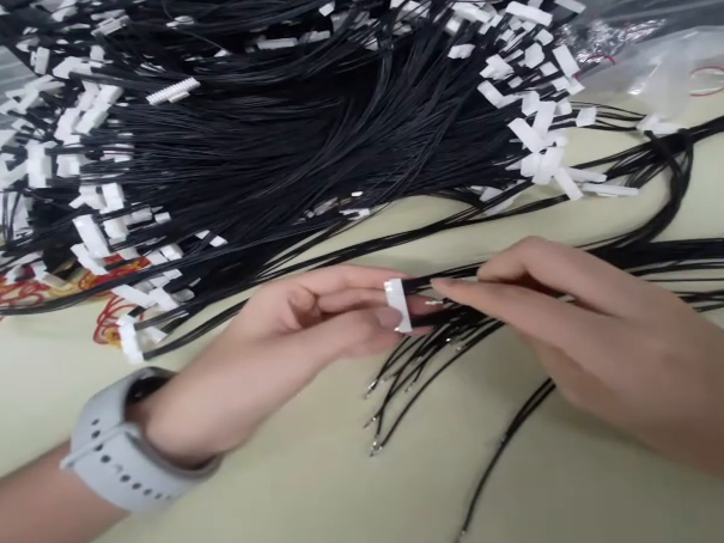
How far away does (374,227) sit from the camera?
0.911 ft

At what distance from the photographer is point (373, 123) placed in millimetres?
255

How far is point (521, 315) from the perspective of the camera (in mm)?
138

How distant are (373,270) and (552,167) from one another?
152 millimetres

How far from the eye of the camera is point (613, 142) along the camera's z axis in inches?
11.04

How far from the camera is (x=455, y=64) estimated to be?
242mm

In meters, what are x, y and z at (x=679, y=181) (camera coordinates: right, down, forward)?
(0.215, -0.080, 0.241)

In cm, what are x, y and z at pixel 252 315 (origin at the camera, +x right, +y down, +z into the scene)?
(-5.0, 2.5, 18.2)

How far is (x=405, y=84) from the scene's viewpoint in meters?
0.247

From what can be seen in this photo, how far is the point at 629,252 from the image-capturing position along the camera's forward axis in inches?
8.27

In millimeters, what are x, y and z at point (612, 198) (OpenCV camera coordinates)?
(170, -66, 245)

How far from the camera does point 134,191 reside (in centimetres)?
24.4

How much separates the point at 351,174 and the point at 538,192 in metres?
0.142

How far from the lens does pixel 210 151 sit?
0.238 m
